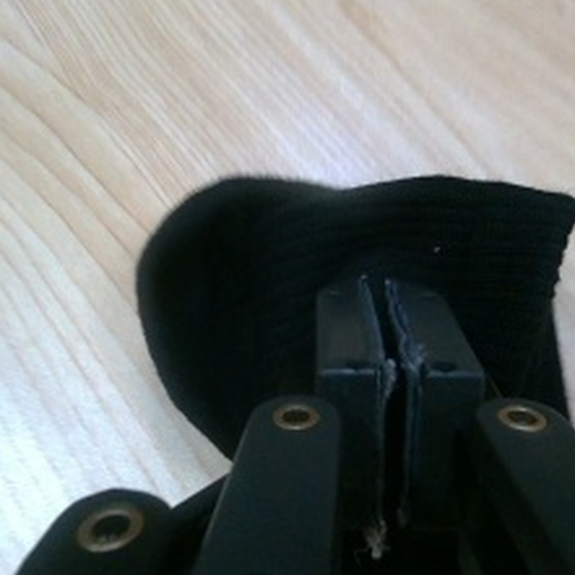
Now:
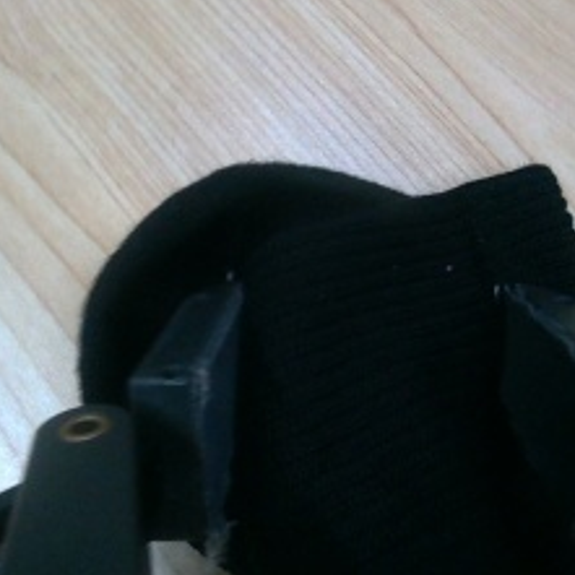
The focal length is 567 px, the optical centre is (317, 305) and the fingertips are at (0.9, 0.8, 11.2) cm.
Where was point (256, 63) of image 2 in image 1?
[269, 95]
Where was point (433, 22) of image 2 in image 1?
[410, 59]
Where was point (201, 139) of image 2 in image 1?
[225, 153]
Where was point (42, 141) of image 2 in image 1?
[107, 157]
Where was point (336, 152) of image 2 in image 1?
[330, 162]
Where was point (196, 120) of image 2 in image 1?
[222, 140]
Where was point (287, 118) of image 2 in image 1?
[292, 137]
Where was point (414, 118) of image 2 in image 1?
[392, 135]
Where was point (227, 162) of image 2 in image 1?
[245, 171]
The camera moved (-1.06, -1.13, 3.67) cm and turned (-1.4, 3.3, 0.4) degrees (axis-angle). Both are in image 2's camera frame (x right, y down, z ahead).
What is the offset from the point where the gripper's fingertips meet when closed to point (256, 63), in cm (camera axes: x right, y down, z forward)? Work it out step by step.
Same point in image 1: (269, 95)
Lens distortion: small
Corrected for the turn = (269, 95) rotated by (1.4, -3.3, -0.4) degrees = (234, 78)
Shift in x = 234 − 256 = -22 px
Pixels from centre = 234 − 317 = -83 px
Depth = (focal length × move right − pixels from centre × move ahead) ÷ shift = (567 × (-1.06) − (-83) × 3.67) ÷ (-22) = (-601.02 − (-304.61)) ÷ (-22) = -296.41 ÷ (-22) = 13.5 cm
Right of the camera = (x − centre x) × depth ÷ focal length = (256 − 317) × 13.5 ÷ 567 = -1.5 cm
Down from the camera = (y − centre y) × depth ÷ focal length = (63 − 305) × 13.5 ÷ 567 = -5.8 cm
Offset = (right, down, depth) − fingertips = (-1.5, -5.8, 13.5) − (0.9, 0.8, 11.2) = (-2.4, -6.6, 2.3) cm
Would the fingertips close on that exact spot? no
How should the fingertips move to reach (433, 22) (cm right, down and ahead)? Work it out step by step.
Same point in image 1: (410, 59)
Lens distortion: small
Corrected for the turn = (410, 59) rotated by (1.4, -3.3, -0.4) degrees = (376, 44)
Shift in x = 376 − 433 = -57 px
Pixels from centre = 376 − 317 = 59 px
Depth = (focal length × move right − pixels from centre × move ahead) ÷ shift = (567 × (-1.06) − 59 × 3.67) ÷ (-57) = (-601.02 − 216.53) ÷ (-57) = -817.55 ÷ (-57) = 14.3 cm
Right of the camera = (x − centre x) × depth ÷ focal length = (433 − 317) × 14.3 ÷ 567 = 2.9 cm
Down from the camera = (y − centre y) × depth ÷ focal length = (22 − 305) × 14.3 ÷ 567 = -7.1 cm
Offset = (right, down, depth) − fingertips = (2.9, -7.1, 14.3) − (0.9, 0.8, 11.2) = (2.0, -7.9, 3.1) cm
Would the fingertips close on that exact spot? no
